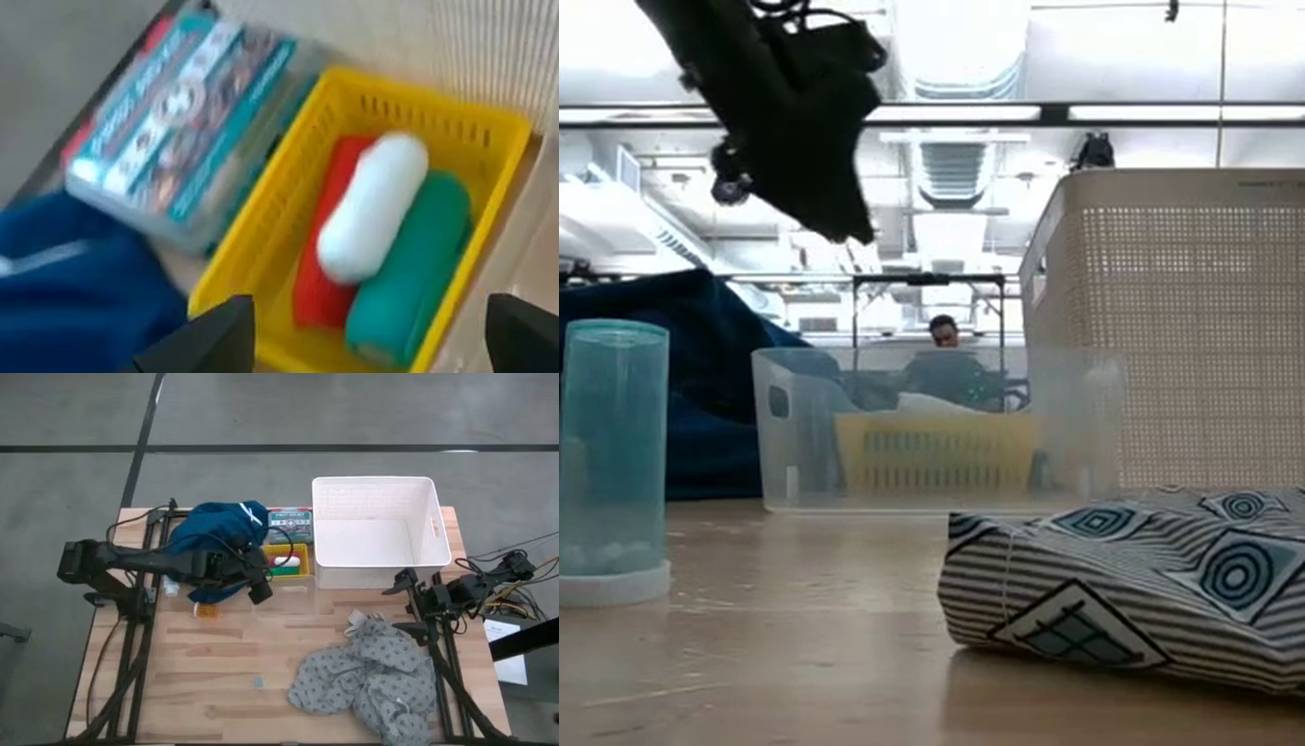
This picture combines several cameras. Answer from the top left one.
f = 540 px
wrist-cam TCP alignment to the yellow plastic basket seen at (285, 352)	0.029 m left and 0.091 m down
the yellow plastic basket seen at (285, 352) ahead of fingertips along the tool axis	0.122 m
